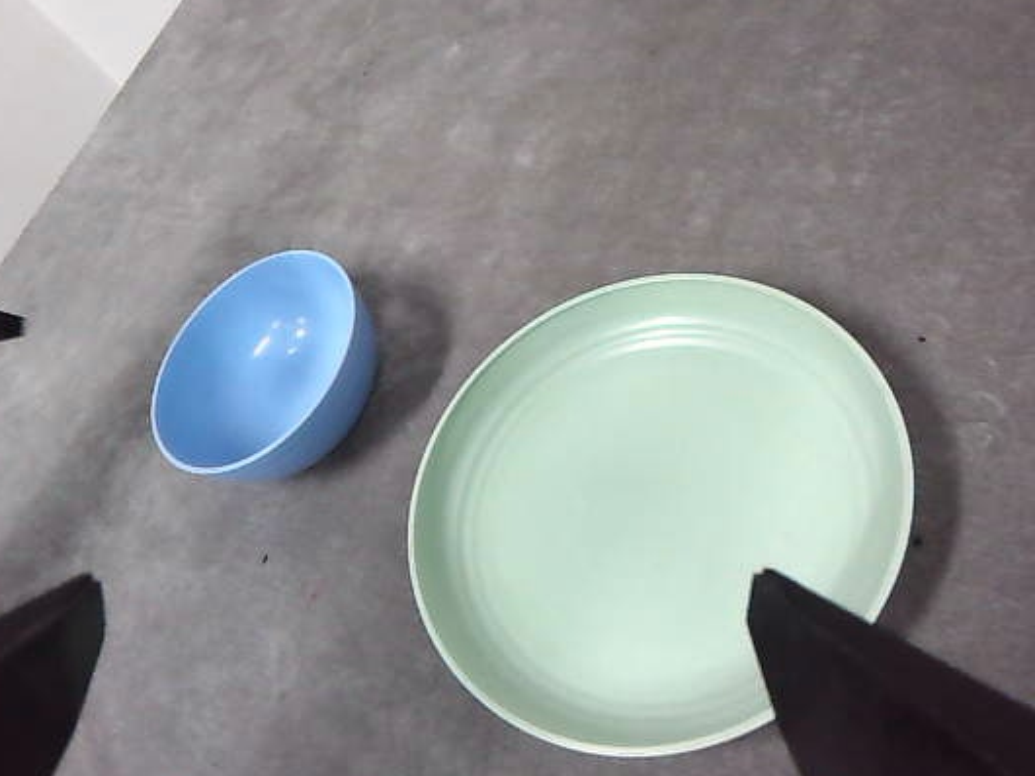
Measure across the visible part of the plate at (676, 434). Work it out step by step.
Real span ≈ 19.5 cm
Edges: (472, 691), (842, 328)
Span in the image = √((842 - 472)² + (691 - 328)²) = 518 px
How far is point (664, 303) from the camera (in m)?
0.387
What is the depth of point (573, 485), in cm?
38.1
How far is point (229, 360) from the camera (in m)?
0.517
